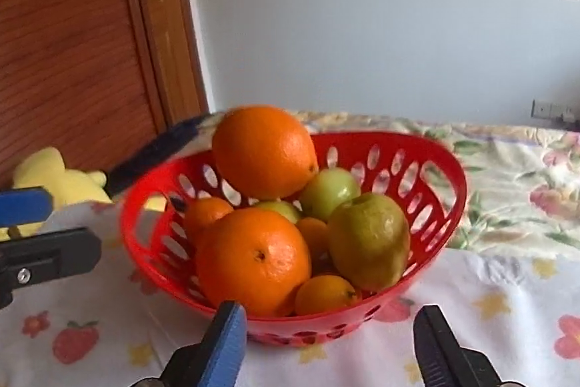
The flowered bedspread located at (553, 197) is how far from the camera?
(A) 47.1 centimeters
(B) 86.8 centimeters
B
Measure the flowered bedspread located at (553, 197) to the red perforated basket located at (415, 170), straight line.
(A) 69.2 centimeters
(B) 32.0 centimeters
A
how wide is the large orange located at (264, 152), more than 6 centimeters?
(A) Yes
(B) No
A
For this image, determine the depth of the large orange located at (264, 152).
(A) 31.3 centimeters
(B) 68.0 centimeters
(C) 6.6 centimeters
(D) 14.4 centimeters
A
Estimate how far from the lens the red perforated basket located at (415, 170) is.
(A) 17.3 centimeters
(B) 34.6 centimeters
B
